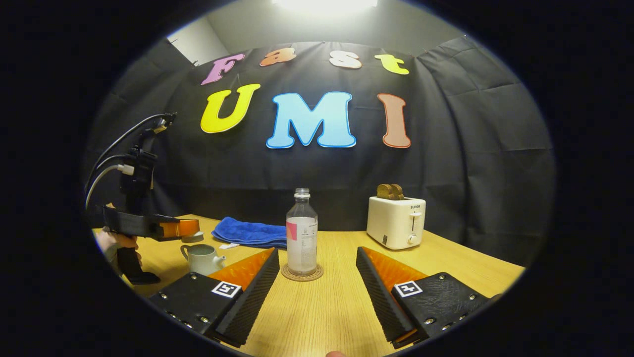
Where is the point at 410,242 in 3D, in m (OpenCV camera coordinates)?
(0.244, 0.176, 0.337)

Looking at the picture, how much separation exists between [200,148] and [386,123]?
85.6cm

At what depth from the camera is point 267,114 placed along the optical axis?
1.981ft

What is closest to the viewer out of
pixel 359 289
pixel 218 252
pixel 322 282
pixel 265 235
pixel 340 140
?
pixel 359 289

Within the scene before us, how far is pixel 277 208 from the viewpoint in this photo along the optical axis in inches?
22.66

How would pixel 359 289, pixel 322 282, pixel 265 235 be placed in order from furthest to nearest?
pixel 265 235 > pixel 322 282 > pixel 359 289

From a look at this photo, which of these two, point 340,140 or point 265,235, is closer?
point 265,235

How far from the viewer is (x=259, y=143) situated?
59.3cm

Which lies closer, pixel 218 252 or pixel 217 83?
pixel 218 252

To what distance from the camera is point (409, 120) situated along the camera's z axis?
1.941 feet

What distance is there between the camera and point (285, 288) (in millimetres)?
206

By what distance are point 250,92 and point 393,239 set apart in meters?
0.89

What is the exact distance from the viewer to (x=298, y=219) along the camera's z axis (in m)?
0.25

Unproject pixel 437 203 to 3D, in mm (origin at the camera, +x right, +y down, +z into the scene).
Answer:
(502, 98, 526)

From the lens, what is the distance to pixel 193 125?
22.96 inches

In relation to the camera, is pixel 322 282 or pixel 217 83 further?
pixel 217 83

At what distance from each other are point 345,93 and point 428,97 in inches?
18.01

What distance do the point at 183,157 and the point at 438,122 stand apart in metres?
1.25

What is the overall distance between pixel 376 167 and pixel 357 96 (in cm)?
37.3

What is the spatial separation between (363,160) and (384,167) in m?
0.09

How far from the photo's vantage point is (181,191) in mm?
579

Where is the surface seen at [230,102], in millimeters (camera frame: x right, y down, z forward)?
(-433, -451, 613)

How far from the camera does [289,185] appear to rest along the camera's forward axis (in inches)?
22.50
